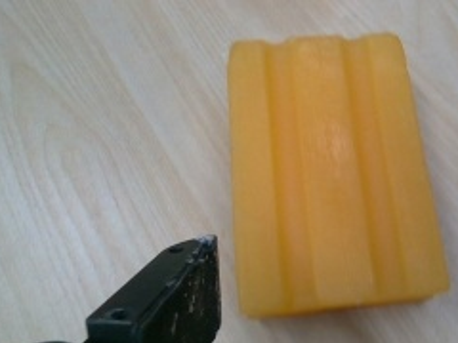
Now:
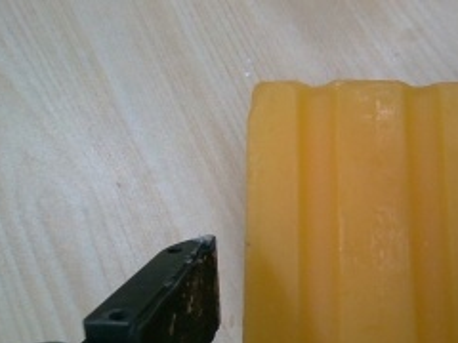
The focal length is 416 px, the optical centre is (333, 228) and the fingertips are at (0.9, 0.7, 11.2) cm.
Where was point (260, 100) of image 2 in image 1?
[235, 56]
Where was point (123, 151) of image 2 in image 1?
[130, 116]
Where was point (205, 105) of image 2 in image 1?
[193, 80]
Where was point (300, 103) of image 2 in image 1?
[266, 58]
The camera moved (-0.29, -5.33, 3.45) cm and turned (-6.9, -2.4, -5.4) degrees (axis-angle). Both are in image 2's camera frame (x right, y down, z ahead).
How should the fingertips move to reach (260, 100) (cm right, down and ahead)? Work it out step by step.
Same point in image 1: (235, 56)
Lens distortion: small
With the camera's turn undone = (235, 56) rotated by (6.9, 2.4, 5.4) degrees = (268, -13)
Shift in y = -13 - 100 = -113 px
Pixels from centre = -13 - 228 = -241 px
Depth = (focal length * move down - pixels from centre * move ahead) / shift = (416 * (-5.33) - (-241) * 3.45) / (-113) = (-2217.28 - (-831.45)) / (-113) = -1385.83 / (-113) = 12.3 cm
Right of the camera = (x - centre x) * depth / focal length = (260 - 333) * 12.3 / 416 = -2.2 cm
Down from the camera = (y - centre y) * depth / focal length = (100 - 228) * 12.3 / 416 = -3.8 cm
From the fingertips = (right, down, depth) - fingertips = (-2.2, -3.8, 12.3) - (0.9, 0.7, 11.2) = (-3.1, -4.5, 1.1) cm
Would closing now pinch that exact spot? no
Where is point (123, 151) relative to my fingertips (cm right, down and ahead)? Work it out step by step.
Same point in image 1: (130, 116)
Lens distortion: small
With the camera's turn undone = (130, 116) rotated by (6.9, 2.4, 5.4) degrees = (157, 44)
Shift in y = 44 - 151 = -107 px
Pixels from centre = 44 - 228 = -184 px
Depth = (focal length * move down - pixels from centre * move ahead) / shift = (416 * (-5.33) - (-184) * 3.45) / (-107) = (-2217.28 - (-634.8)) / (-107) = -1582.48 / (-107) = 14.8 cm
Right of the camera = (x - centre x) * depth / focal length = (123 - 333) * 14.8 / 416 = -7.5 cm
Down from the camera = (y - centre y) * depth / focal length = (151 - 228) * 14.8 / 416 = -2.7 cm
From the fingertips = (right, down, depth) - fingertips = (-7.5, -2.7, 14.8) - (0.9, 0.7, 11.2) = (-8.4, -3.4, 3.6) cm
Would closing now pinch that exact spot? no
